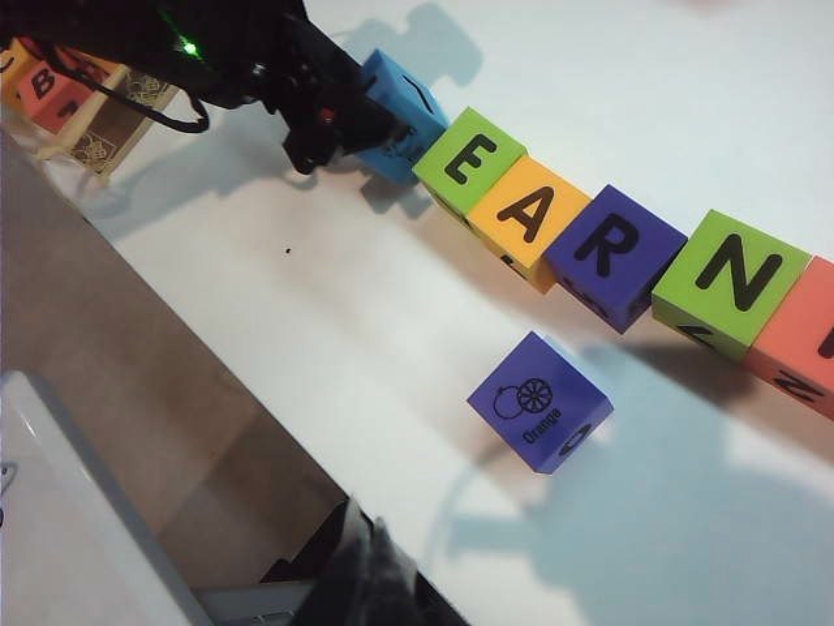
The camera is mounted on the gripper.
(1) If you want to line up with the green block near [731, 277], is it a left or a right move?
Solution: right
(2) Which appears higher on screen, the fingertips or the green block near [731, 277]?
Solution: the green block near [731, 277]
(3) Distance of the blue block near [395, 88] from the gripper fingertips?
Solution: roughly 288 mm
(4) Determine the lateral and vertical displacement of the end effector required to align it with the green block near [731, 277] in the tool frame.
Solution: right 154 mm / down 55 mm
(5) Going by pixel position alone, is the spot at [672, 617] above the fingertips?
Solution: no
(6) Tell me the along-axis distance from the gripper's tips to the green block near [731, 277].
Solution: roughly 196 mm
